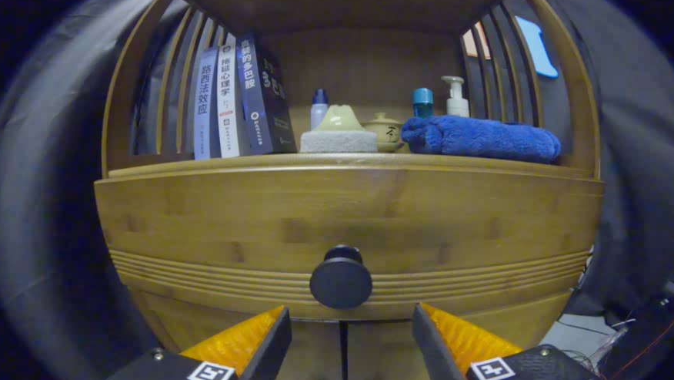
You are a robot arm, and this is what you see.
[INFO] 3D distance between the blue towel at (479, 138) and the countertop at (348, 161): 14.9 centimetres
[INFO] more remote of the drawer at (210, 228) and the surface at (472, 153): the surface at (472, 153)
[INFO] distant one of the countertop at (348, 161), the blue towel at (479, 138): the blue towel
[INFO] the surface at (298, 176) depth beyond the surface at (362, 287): 4.1 centimetres
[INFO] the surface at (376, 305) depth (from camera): 16.9 centimetres
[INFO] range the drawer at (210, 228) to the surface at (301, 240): 7.5 centimetres
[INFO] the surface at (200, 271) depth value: 18.2 centimetres
